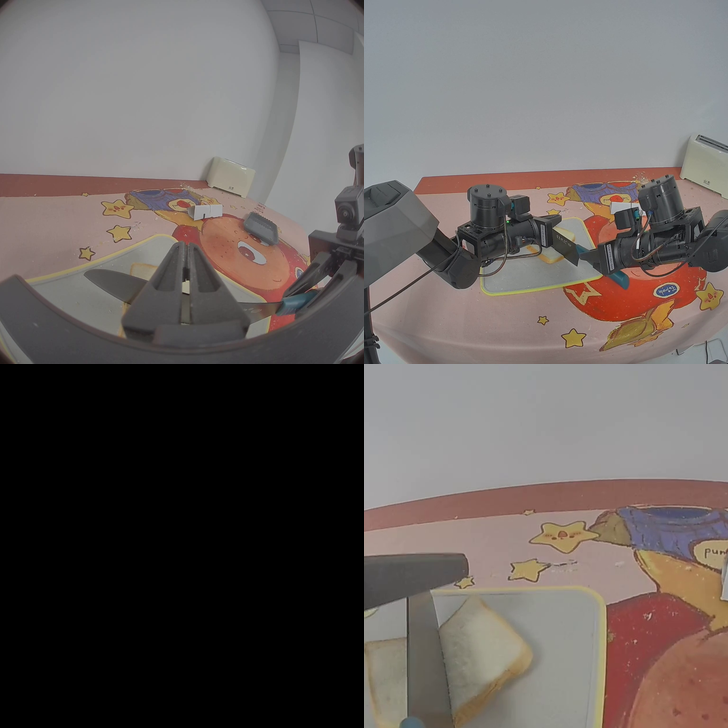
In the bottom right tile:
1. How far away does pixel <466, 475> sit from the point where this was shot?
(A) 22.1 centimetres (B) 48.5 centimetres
(B) 48.5 centimetres
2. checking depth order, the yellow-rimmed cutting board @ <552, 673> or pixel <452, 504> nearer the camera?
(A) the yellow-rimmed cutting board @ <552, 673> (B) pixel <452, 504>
(A) the yellow-rimmed cutting board @ <552, 673>
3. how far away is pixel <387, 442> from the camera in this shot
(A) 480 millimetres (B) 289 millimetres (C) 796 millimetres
(A) 480 millimetres
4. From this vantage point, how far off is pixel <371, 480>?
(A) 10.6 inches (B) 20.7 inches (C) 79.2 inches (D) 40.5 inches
(B) 20.7 inches
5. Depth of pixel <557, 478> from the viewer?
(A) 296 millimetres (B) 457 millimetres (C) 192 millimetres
(B) 457 millimetres
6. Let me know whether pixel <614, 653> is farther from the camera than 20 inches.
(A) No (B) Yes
(A) No
